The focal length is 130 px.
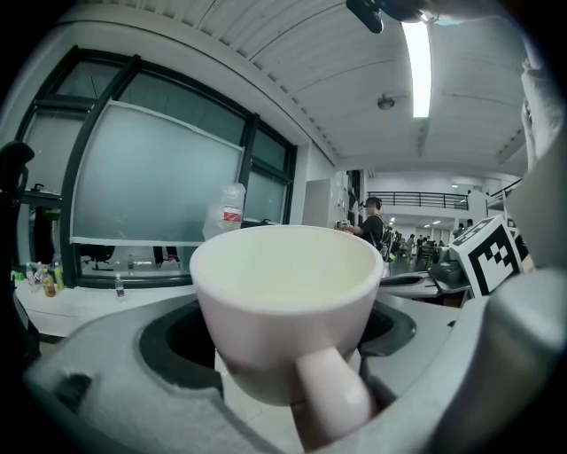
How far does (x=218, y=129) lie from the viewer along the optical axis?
4.233ft

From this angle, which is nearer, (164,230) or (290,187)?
(164,230)

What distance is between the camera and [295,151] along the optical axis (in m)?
2.157

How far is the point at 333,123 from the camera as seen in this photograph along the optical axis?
5.889 ft

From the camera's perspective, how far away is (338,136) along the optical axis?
2088mm

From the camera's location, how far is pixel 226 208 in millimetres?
857

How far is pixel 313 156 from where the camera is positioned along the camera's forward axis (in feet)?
6.938

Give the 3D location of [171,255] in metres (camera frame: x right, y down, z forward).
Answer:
(-1.123, 0.287, 1.089)

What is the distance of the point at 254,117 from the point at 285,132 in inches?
21.89

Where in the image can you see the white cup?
(284,292)

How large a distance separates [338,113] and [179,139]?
82.55 inches

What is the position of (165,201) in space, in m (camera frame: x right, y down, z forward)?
(-1.081, -0.231, 0.972)

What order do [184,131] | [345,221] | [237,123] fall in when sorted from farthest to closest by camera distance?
[345,221], [237,123], [184,131]

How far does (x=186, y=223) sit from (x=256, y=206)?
2.894 ft

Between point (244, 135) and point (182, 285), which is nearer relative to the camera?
point (182, 285)

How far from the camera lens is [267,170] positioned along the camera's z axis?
173.7 centimetres

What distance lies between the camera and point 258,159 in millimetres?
1596

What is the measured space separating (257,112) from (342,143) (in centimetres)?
169.3
